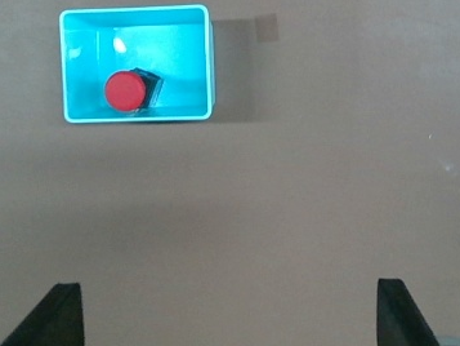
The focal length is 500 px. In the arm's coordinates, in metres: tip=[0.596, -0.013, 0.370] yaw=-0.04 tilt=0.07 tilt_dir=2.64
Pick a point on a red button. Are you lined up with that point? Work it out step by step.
Red button: at (124, 92)
Going straight down, the gripper lands at: (276, 140)
Offset right in the picture ≈ -0.137 m
Offset up in the picture ≈ 0.058 m
Picture right, in the arm's axes = (cos(yaw), sin(yaw)) = (cos(-0.04), sin(-0.04)) = (0.999, -0.040)
Picture up, in the arm's axes = (-sin(yaw), cos(yaw)) = (0.040, 0.999)
Move = offset right · picture right + offset up · picture up = -0.137 · (0.999, -0.040) + 0.058 · (0.040, 0.999) = (-0.135, 0.063) m
Goal = tip + move = (0.596, -0.013) + (-0.135, 0.063) = (0.461, 0.050) m
Distance to move = √((-0.135)² + 0.063²) = 0.149 m
Lined up (within 0.02 m)? 0.149 ≥ 0.02, so no
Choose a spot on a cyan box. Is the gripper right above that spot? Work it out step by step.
Cyan box: at (208, 66)
Going straight down, the gripper lands at: (276, 140)
Offset right in the picture ≈ -0.060 m
Offset up in the picture ≈ 0.081 m
Picture right, in the arm's axes = (cos(yaw), sin(yaw)) = (cos(-0.04), sin(-0.04)) = (0.999, -0.040)
Picture up, in the arm's axes = (-sin(yaw), cos(yaw)) = (0.040, 0.999)
Move = offset right · picture right + offset up · picture up = -0.060 · (0.999, -0.040) + 0.081 · (0.040, 0.999) = (-0.057, 0.083) m
Goal = tip + move = (0.596, -0.013) + (-0.057, 0.083) = (0.539, 0.070) m
Distance to move = √((-0.057)² + 0.083²) = 0.101 m
Lined up (within 0.02 m)? 0.101 ≥ 0.02, so no
